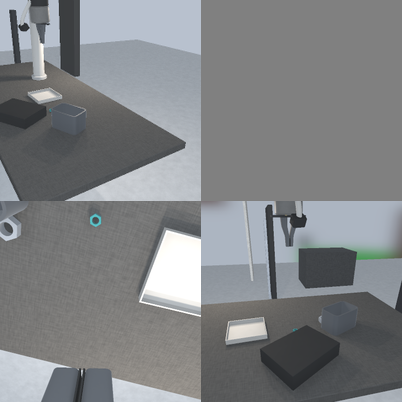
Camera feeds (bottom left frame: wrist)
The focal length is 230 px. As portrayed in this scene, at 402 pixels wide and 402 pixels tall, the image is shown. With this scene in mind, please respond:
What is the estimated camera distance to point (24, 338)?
0.480 metres

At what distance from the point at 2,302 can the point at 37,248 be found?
0.133 m

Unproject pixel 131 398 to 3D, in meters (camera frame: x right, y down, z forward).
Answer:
(0.217, 0.689, 1.630)

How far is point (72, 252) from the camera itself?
37.5 cm

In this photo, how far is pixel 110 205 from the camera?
0.334 meters

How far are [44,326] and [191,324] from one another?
0.285 m

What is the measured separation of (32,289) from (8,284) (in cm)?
4.3

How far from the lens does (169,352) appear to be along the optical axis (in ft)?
1.553

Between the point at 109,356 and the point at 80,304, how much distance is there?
14.1 centimetres

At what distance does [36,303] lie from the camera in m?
0.433

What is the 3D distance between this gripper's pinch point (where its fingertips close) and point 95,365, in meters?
0.441

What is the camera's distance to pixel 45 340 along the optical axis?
0.479 m

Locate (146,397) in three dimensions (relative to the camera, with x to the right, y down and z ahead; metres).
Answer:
(0.326, 0.676, 1.612)

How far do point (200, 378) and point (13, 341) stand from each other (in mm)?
414

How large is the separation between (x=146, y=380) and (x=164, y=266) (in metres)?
0.281

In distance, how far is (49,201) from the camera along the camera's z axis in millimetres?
337

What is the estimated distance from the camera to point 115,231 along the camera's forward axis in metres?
0.352

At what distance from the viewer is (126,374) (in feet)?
1.694

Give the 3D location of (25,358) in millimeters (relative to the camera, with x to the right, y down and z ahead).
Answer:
(-480, 363, 1488)
